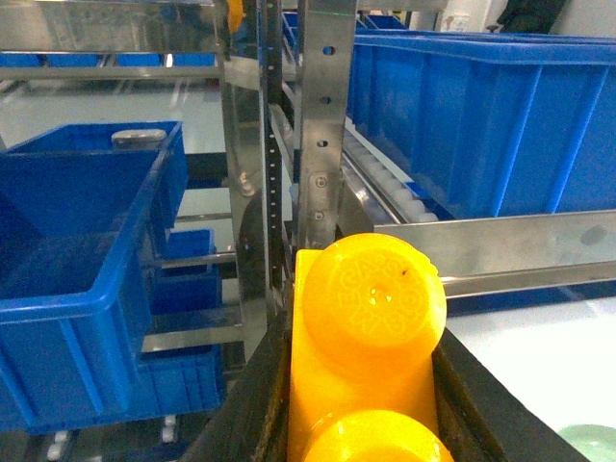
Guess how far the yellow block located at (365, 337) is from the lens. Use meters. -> 0.070 m
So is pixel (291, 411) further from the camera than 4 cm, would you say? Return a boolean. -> true
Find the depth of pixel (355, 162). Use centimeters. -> 65.2 cm
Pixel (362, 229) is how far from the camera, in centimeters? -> 41.0 cm
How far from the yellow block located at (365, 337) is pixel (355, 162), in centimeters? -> 60.3 cm
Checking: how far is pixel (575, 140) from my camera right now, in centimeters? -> 36.3 cm
